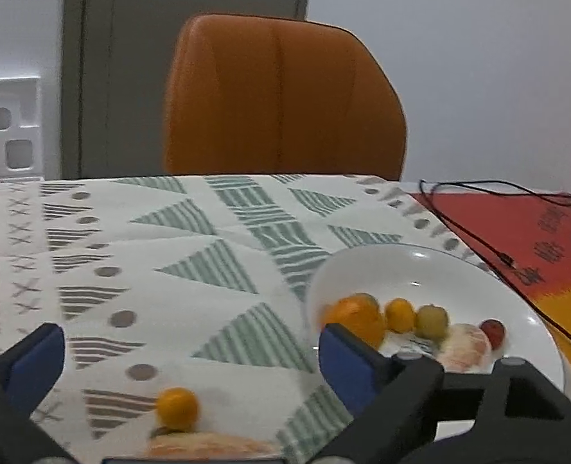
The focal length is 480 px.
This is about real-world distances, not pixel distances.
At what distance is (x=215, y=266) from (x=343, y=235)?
0.145 metres

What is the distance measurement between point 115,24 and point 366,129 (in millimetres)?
1022

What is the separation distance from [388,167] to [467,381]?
31.73 inches

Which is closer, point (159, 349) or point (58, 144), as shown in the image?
point (159, 349)

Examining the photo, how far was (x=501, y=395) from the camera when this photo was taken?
8.5 centimetres

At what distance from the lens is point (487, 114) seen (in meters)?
1.025

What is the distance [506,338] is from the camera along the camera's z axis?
0.349m

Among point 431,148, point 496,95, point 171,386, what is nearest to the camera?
point 171,386

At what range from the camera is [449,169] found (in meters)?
1.159

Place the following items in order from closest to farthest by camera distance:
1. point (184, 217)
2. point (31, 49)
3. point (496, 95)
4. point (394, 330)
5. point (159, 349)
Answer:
1. point (159, 349)
2. point (394, 330)
3. point (184, 217)
4. point (496, 95)
5. point (31, 49)

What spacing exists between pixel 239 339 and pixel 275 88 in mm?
577

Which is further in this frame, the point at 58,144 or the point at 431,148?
the point at 58,144

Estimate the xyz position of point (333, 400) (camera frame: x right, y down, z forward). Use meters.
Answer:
(0.033, 0.105, 0.288)

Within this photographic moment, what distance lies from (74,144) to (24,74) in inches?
12.45

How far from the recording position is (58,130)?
149.6cm

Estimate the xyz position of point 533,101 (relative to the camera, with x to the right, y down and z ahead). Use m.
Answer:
(0.543, -0.267, 0.898)

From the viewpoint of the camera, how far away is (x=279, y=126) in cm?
82.1

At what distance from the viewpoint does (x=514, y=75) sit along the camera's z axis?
0.932 m

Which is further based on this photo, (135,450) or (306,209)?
(306,209)

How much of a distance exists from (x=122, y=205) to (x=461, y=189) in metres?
0.477

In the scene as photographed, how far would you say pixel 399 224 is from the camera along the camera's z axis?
50.4 cm

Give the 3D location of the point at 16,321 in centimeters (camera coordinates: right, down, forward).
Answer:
(-17.5, 6.1, 27.6)

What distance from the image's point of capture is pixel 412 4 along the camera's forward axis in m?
1.183
